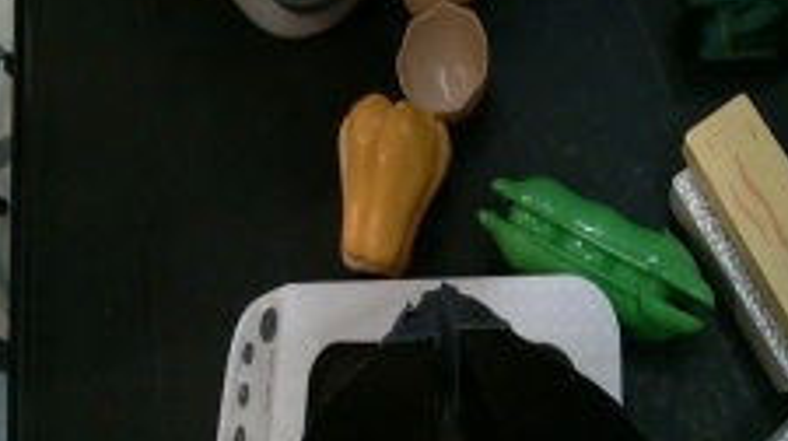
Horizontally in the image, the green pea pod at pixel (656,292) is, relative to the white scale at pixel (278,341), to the right.
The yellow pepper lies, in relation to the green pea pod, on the left side of it in the image.
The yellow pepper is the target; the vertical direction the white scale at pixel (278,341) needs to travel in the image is up.
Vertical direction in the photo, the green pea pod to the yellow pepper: up.
